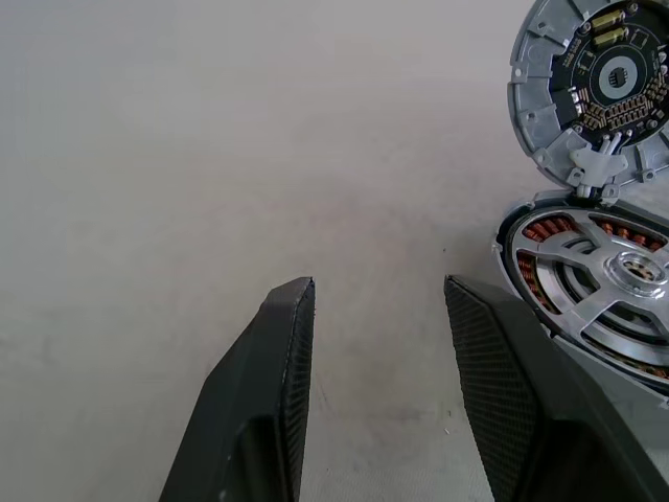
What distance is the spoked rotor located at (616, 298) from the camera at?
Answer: 5.9 inches.
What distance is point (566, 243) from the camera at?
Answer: 6.8 inches.
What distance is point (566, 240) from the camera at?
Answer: 6.9 inches.
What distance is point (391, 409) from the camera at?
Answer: 5.8 inches.
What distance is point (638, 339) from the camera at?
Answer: 5.7 inches.
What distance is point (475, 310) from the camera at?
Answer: 3.2 inches.
